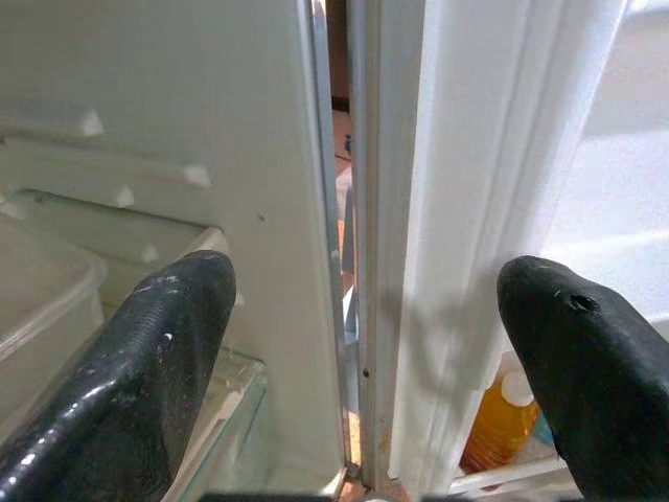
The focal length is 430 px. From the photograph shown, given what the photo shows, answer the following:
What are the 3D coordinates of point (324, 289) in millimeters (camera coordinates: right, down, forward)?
(-10, 31, 338)

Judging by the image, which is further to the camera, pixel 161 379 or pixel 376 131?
pixel 376 131

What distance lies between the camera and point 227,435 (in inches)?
15.90

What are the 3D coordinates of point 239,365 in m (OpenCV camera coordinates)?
(-0.098, 0.117, 0.429)

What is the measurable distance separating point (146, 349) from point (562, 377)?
70 millimetres

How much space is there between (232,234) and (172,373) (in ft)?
0.864

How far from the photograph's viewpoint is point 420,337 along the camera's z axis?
33.0cm

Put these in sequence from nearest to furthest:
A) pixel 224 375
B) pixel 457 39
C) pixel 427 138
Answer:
1. pixel 457 39
2. pixel 427 138
3. pixel 224 375

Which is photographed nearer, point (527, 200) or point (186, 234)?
point (527, 200)

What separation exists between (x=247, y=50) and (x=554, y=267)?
7.73 inches

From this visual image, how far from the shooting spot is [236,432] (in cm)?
42.6

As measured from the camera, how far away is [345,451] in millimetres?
524

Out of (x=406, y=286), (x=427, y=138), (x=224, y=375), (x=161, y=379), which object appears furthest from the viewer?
(x=224, y=375)

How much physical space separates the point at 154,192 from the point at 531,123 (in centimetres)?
26.4

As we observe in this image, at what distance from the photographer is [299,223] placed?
297mm

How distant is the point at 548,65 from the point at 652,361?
0.418 ft

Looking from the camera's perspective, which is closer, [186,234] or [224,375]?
[186,234]

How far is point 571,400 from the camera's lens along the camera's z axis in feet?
0.240

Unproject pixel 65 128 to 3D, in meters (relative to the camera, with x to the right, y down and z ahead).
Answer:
(-0.198, -0.089, 0.309)

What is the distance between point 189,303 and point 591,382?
6.7 cm

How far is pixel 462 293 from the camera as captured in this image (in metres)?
0.258

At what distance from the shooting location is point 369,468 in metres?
0.524

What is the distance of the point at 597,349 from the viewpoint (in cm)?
6.7
